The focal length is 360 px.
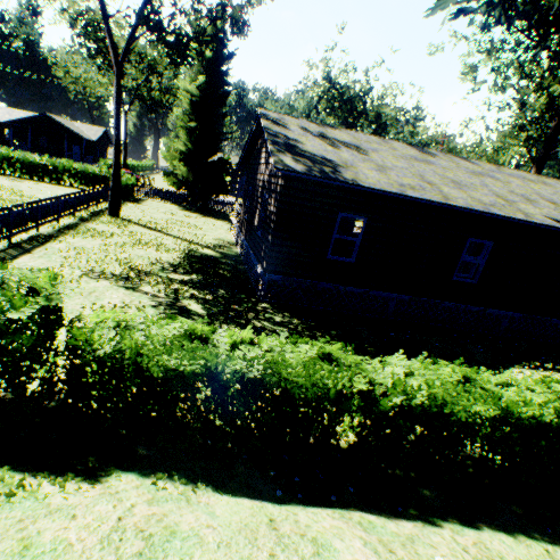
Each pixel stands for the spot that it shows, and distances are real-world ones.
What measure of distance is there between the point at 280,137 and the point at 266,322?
21.7 feet

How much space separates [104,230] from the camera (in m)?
18.7

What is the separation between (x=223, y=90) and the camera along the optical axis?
3430 centimetres

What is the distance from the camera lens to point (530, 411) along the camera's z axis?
568 centimetres

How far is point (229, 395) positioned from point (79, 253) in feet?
38.9

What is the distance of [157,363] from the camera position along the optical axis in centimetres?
475

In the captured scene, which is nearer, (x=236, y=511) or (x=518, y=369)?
(x=236, y=511)

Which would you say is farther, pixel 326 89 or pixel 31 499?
pixel 326 89

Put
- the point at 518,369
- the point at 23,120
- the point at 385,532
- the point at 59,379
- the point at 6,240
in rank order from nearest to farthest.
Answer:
the point at 385,532 < the point at 59,379 < the point at 518,369 < the point at 6,240 < the point at 23,120

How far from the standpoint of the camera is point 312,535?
3.55 m

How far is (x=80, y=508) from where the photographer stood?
332 cm

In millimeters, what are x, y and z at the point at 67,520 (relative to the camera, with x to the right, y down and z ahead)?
(-1994, 2262, 3073)

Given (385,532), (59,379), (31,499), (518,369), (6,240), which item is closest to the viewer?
(31,499)

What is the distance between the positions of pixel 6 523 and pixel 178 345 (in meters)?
2.62

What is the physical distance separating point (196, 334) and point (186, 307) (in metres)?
5.55

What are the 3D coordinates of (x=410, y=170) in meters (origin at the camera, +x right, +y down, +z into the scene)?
(4.65, -3.91, 14.11)

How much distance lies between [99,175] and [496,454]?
36067 mm

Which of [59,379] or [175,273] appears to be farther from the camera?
[175,273]

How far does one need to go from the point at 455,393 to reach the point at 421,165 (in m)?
11.6

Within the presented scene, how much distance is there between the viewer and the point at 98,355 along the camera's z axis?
15.1 feet

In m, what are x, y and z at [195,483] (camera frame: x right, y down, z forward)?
(-1.12, 2.69, 4.52)

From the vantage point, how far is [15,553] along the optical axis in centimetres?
258

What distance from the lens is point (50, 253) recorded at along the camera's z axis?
13.2 m
